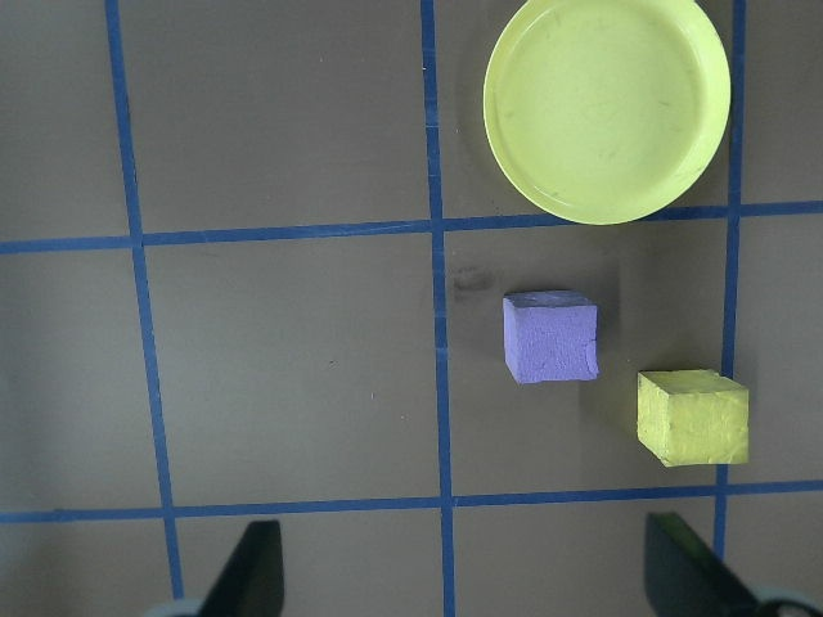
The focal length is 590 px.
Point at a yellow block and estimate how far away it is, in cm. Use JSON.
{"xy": [692, 411], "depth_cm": 44.4}
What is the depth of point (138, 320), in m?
0.50
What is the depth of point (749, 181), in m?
0.47
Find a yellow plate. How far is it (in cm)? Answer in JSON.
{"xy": [607, 90], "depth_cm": 46.0}
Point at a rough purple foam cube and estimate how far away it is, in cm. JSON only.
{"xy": [549, 327], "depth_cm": 43.1}
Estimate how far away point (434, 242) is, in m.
0.48
